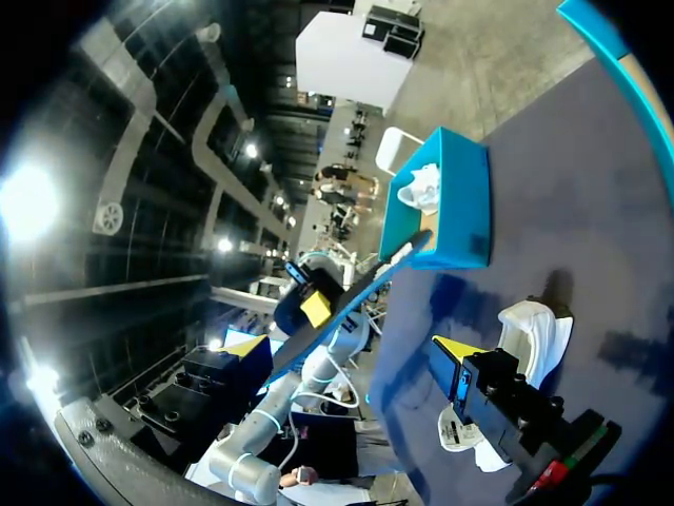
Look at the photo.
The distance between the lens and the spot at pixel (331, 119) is 606.6 cm.
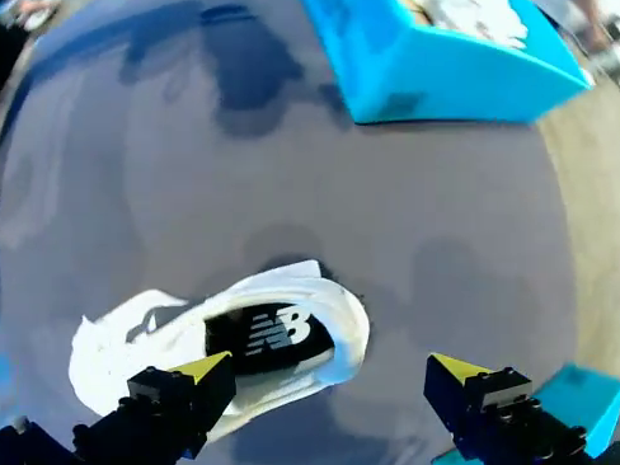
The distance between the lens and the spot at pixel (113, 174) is 23.1 cm.
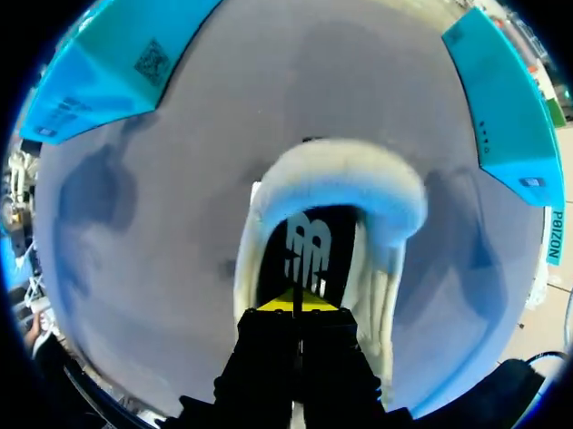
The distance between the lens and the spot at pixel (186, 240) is 15.4 cm.
